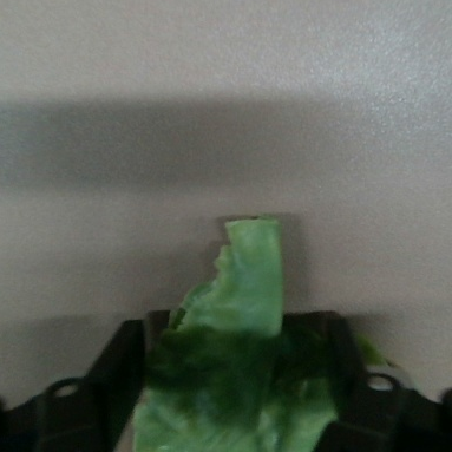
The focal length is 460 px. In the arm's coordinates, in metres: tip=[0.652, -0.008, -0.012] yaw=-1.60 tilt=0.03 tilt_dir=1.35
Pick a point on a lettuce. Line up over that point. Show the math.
Lettuce: pixel (228, 371)
Spot straight below the gripper: (236, 336)
Offset right in the picture ≈ 0.001 m
Offset up in the picture ≈ 0.006 m (measured parallel to the ground, though from here the point appears below the landing spot)
Picture right, in the arm's axes = (cos(yaw), sin(yaw)) = (cos(-1.60), sin(-1.60)) = (-0.029, -1.000)
Picture up, in the arm's axes = (-sin(yaw), cos(yaw)) = (1.000, -0.029)
Move = offset right × picture right + offset up × picture up = 0.001 × (-0.029, -1.000) + 0.006 × (1.000, -0.029) = (0.006, -0.001) m
New position = tip + move = (0.652, -0.008) + (0.006, -0.001) = (0.658, -0.009) m
Distance to move = √(0.006² + (-0.001)²) = 0.006 m
Already lined up (within 0.02 m)? 0.006 < 0.02, so yes
